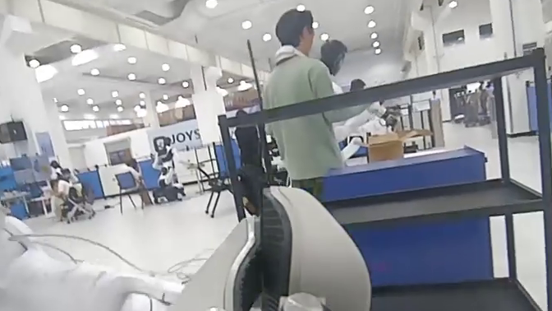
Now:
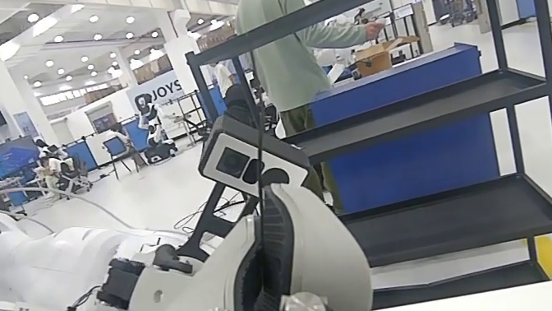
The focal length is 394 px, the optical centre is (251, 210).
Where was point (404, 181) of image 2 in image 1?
[401, 266]
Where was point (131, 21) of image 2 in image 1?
[165, 69]
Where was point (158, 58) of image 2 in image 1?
[183, 105]
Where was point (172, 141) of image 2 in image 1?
[181, 186]
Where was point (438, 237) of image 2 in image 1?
out of view
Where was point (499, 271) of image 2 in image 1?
out of view
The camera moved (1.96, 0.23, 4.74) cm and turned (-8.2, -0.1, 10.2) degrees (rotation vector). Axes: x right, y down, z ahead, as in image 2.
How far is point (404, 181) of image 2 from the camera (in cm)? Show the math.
Same point in image 1: (401, 266)
Lens distortion: small
With the camera's turn undone = (401, 266) rotated by (8.2, 0.1, -10.2) degrees = (404, 182)
Shift in y = 182 - 181 = 1 px, too small to triangulate
Depth by eye ~ 138.5 cm
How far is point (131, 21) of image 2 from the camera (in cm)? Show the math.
Same point in image 1: (165, 69)
Lens distortion: small
With the camera's turn undone = (165, 69) rotated by (8.2, 0.1, -10.2) degrees = (130, 21)
Shift in x = 130 - 131 = -1 px, too small to triangulate
Depth by eye ~ 614.5 cm
